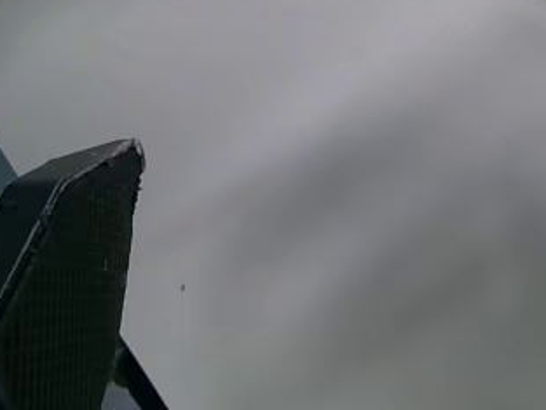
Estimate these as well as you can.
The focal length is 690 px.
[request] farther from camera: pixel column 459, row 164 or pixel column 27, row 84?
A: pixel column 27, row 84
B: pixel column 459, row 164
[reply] A
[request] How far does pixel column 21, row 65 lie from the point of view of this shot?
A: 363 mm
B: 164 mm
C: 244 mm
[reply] C
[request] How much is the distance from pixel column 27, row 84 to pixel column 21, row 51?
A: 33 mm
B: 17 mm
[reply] B
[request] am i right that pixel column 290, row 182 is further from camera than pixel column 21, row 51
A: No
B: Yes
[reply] A
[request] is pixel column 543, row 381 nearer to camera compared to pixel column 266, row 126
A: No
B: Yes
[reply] B
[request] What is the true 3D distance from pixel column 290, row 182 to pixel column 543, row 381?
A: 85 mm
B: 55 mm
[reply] A
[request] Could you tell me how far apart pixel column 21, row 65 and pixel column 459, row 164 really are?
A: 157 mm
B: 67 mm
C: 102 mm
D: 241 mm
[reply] A
